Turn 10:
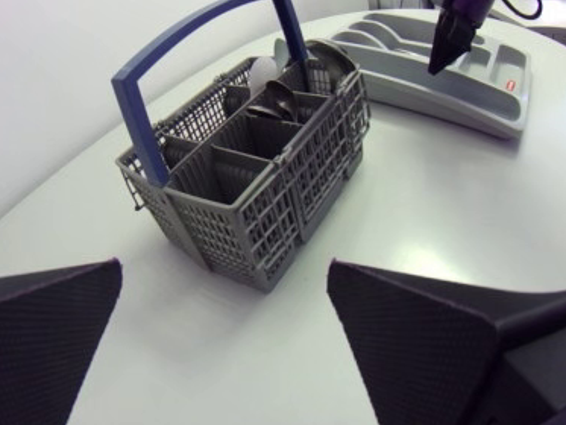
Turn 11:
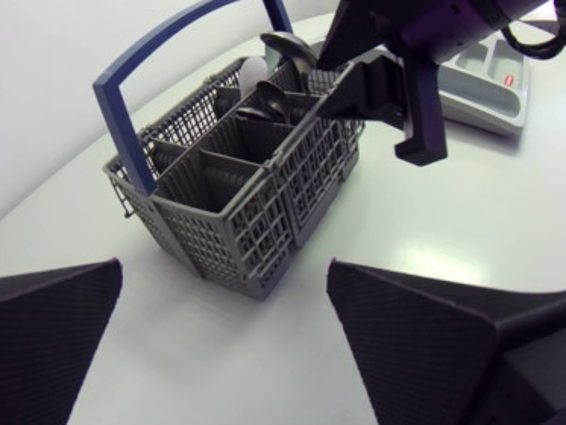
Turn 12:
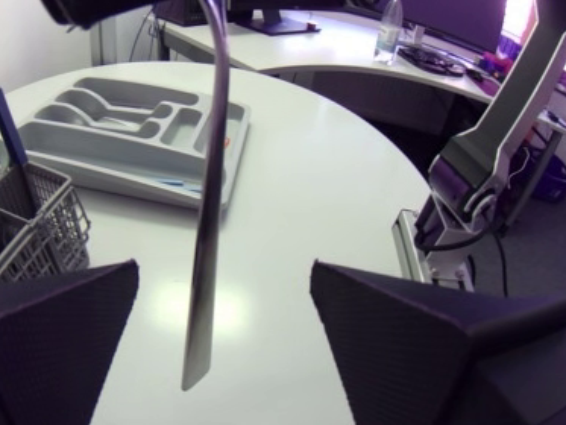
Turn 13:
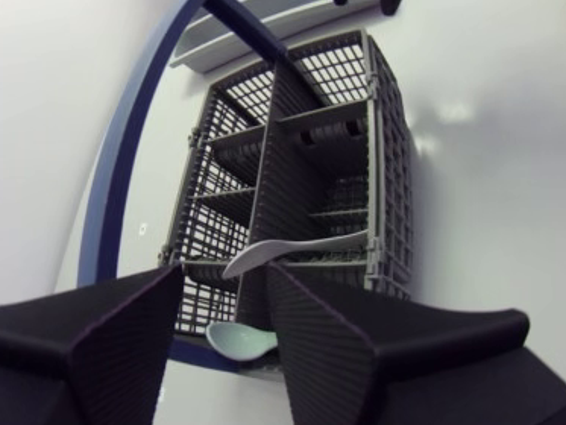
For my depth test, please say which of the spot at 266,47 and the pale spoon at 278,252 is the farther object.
the spot at 266,47
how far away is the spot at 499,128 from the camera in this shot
0.25 m
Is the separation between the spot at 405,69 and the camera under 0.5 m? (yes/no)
yes
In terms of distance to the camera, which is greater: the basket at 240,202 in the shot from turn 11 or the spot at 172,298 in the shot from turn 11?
the spot at 172,298 in the shot from turn 11
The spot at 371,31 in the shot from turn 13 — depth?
0.37 m
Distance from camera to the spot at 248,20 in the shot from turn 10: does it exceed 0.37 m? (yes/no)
yes
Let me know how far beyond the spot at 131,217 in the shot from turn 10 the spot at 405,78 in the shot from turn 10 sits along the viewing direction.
0.08 m
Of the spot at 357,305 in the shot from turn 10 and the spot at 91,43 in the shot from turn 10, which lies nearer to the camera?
the spot at 357,305 in the shot from turn 10
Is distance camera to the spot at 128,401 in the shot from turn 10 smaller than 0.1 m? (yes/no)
no
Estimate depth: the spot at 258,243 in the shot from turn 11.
0.25 m
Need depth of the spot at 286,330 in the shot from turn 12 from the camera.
0.34 m
